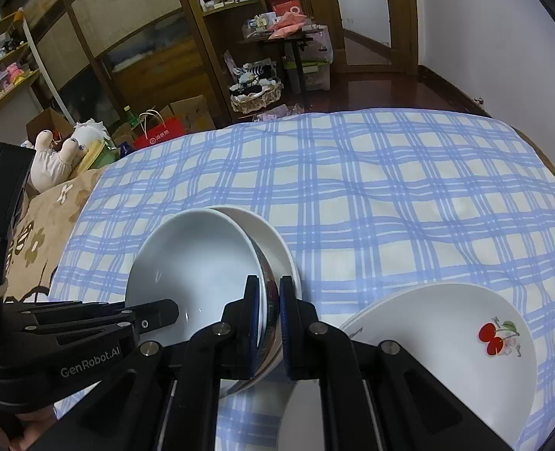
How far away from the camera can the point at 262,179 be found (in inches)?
10.66

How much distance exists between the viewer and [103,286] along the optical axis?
9.05 inches

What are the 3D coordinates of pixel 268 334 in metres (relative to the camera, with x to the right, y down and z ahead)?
(-0.004, 0.052, 0.103)

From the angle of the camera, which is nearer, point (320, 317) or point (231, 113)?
point (320, 317)

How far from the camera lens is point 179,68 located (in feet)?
3.319

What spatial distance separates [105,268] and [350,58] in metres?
2.056

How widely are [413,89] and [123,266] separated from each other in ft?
6.273

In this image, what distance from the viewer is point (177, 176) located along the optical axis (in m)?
0.327

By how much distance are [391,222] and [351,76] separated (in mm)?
1823

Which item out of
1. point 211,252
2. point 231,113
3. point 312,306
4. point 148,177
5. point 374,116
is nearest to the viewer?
point 312,306

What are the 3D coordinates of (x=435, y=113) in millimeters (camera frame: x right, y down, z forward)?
(258, -180, 284)

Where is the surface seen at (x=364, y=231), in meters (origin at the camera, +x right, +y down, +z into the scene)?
(0.077, 0.006, 0.198)

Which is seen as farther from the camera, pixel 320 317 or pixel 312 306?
pixel 320 317

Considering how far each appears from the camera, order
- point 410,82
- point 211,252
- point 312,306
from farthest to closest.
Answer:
1. point 410,82
2. point 211,252
3. point 312,306

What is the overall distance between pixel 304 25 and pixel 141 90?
1.020 m

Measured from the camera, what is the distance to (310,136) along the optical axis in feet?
0.996

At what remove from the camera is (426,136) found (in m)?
0.257

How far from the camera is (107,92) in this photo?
0.994 metres

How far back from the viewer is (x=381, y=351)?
6.4cm

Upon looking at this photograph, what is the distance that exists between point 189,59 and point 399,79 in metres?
1.536

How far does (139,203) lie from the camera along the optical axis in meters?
0.316

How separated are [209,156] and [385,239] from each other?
0.259 m

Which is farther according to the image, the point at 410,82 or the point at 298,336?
the point at 410,82
